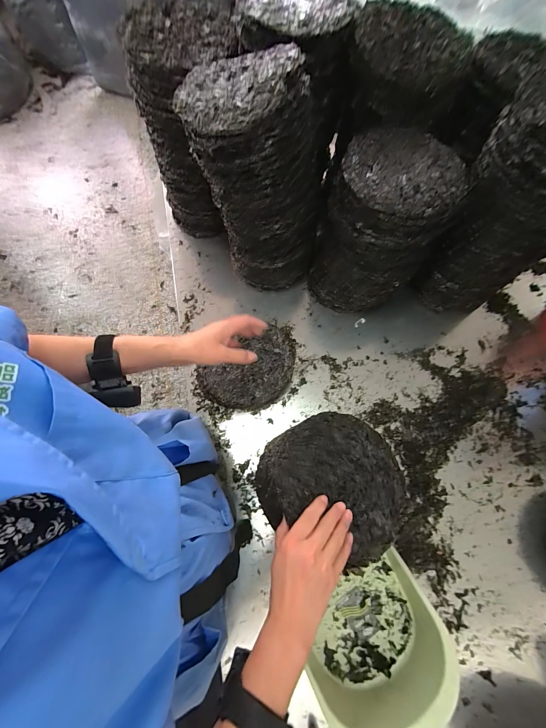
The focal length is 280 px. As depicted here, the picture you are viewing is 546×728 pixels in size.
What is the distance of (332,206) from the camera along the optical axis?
522mm

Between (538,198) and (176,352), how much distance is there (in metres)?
0.56

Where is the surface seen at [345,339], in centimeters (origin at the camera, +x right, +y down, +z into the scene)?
(17.3, -5.8, 67.6)

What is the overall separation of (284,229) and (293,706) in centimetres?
83.4

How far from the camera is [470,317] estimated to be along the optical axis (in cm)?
69.2

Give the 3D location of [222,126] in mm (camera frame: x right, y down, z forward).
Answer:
(-74, -345, 415)

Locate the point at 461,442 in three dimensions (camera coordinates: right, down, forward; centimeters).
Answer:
(38.8, 16.3, 58.2)

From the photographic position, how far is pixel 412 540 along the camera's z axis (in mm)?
519

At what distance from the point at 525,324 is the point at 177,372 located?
1.33m

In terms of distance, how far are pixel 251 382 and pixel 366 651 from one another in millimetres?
500

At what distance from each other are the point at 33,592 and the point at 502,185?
27.06 inches

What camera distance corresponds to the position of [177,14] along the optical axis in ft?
1.70

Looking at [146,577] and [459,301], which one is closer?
[146,577]

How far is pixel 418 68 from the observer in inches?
18.71

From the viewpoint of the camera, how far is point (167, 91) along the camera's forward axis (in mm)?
517

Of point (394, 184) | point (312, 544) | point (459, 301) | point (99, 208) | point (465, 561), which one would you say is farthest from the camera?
point (99, 208)

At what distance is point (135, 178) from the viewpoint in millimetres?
2209

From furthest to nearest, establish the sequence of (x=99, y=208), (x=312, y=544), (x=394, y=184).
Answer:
1. (x=99, y=208)
2. (x=394, y=184)
3. (x=312, y=544)

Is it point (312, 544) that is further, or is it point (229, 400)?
point (229, 400)

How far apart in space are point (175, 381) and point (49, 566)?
132.1 cm

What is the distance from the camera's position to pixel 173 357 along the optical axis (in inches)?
14.54

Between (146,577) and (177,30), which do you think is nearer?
(146,577)

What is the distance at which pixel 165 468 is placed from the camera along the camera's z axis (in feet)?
0.83
